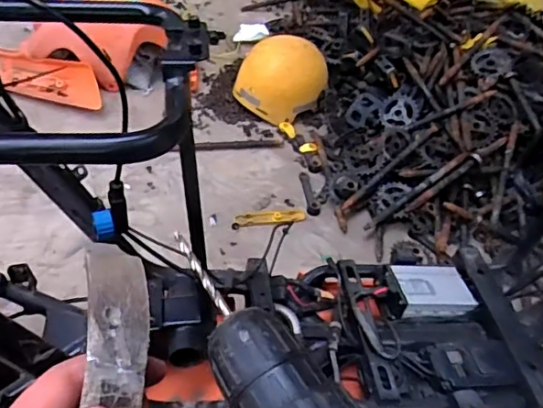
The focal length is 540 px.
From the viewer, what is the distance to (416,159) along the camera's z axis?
124.3cm

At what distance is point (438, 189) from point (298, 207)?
0.982ft

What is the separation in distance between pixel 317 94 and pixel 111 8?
98.6cm

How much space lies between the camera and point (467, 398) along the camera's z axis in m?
0.595

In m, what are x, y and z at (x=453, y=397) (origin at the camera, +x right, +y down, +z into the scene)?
(0.199, 0.212, 0.606)

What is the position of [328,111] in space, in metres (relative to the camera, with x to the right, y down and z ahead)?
(0.148, -0.245, 1.447)

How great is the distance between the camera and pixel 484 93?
1284mm

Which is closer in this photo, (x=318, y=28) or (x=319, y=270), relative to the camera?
(x=319, y=270)

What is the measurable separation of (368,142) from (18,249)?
0.788 meters

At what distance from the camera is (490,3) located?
1558 millimetres

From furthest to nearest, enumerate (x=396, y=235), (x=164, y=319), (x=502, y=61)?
(x=502, y=61)
(x=396, y=235)
(x=164, y=319)

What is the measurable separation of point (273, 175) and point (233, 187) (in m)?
0.124

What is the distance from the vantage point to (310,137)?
4.449ft

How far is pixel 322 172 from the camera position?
126.5cm

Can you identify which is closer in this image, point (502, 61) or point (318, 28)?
point (502, 61)

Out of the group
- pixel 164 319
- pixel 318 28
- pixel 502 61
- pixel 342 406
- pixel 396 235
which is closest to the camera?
pixel 342 406

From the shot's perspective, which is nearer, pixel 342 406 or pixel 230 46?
pixel 342 406

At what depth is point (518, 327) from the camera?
691 mm

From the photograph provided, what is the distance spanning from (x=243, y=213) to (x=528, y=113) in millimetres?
703

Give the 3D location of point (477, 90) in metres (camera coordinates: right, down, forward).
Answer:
(0.473, -0.262, 1.290)

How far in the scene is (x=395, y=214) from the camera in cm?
117.3

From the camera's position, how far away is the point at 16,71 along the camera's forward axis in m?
1.367

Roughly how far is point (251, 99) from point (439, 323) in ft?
2.610
